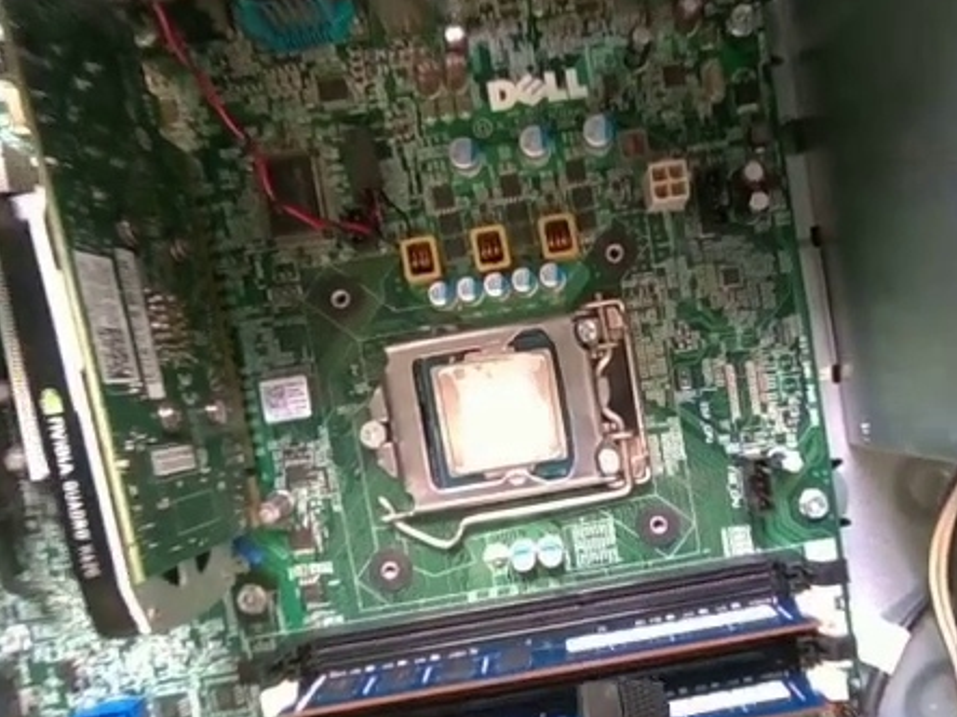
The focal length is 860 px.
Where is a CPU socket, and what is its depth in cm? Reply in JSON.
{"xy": [517, 420], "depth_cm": 23.0}
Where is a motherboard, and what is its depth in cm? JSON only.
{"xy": [411, 268], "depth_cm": 22.9}
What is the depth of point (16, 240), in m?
0.159
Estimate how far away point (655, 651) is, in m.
0.213
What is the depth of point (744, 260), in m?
0.233
